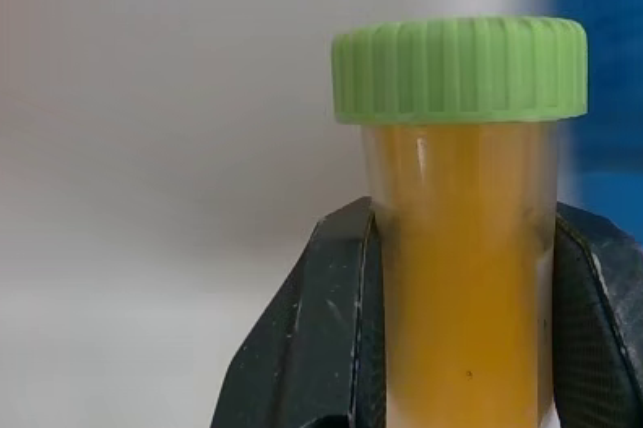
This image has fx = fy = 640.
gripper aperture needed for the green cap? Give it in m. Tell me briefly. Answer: Maybe 0.012 m.
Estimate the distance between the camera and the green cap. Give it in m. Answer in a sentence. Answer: I'd estimate 0.073 m.
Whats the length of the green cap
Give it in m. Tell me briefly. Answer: 0.032 m, roughly.
